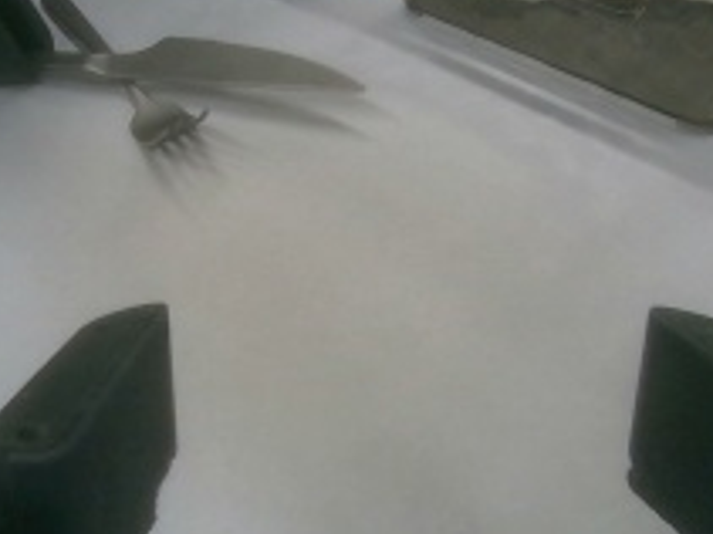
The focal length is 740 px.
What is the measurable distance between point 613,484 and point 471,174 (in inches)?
4.65

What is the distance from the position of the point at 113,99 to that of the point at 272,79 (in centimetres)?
6.8

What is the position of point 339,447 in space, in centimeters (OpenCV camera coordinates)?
(-0.4, 4.7, 19.0)

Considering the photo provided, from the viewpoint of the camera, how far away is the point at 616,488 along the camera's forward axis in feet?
0.57

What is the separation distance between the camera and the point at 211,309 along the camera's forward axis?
0.23 metres

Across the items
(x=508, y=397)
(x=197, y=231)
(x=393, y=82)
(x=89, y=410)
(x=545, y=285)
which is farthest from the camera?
(x=393, y=82)

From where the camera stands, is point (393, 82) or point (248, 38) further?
point (248, 38)

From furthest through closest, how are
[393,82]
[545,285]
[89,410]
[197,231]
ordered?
1. [393,82]
2. [197,231]
3. [545,285]
4. [89,410]

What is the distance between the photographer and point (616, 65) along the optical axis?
264mm

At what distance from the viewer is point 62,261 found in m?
0.25

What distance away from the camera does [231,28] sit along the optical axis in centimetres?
33.9

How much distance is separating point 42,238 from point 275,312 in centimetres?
9.6

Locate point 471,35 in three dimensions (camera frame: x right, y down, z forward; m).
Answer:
(0.048, -0.096, 0.312)

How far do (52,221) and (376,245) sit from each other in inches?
4.69

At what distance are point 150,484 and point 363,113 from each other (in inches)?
8.50

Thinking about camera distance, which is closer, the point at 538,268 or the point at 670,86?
the point at 538,268

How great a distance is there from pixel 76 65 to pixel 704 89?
0.834 ft

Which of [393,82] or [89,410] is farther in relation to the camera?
[393,82]

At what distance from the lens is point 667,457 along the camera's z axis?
93 mm

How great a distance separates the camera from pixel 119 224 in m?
0.26

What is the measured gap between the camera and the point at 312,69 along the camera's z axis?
1.016 feet

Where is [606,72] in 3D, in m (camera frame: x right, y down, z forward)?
(0.089, -0.069, 0.268)

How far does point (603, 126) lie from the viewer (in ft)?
0.87
